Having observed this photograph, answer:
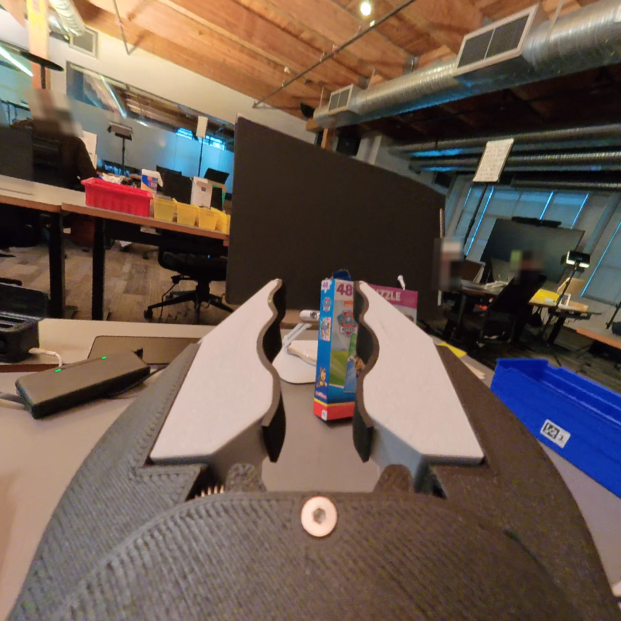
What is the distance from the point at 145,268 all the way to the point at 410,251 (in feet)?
10.905

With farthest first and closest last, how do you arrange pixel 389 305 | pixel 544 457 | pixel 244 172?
1. pixel 244 172
2. pixel 389 305
3. pixel 544 457

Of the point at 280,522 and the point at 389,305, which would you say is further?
the point at 389,305

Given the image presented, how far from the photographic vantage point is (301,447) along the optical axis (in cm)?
39.6

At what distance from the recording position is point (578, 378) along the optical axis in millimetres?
640

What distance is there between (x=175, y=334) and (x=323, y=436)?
365mm

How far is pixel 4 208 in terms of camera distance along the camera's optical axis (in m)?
1.320

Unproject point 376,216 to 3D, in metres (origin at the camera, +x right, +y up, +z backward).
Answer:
(0.127, 0.179, -0.563)

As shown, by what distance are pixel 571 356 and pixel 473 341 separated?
97.14 inches

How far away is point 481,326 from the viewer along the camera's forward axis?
2.390m

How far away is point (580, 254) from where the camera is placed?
334.3cm

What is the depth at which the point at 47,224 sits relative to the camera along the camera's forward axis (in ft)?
5.315

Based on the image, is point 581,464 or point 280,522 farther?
point 581,464

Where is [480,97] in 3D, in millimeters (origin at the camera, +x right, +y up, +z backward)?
(2476, 3101, -4256)

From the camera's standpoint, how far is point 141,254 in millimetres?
3733

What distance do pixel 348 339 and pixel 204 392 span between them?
0.387 metres

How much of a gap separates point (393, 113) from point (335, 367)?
4.947 m

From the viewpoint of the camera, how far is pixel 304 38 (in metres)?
4.671

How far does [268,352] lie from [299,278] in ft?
1.300

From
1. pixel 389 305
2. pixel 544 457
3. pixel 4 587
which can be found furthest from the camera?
pixel 4 587

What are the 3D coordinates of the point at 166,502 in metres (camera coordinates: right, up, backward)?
(-0.027, -0.036, -0.056)

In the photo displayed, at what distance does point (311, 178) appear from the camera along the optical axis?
1.645 ft

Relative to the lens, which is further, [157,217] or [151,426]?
[157,217]
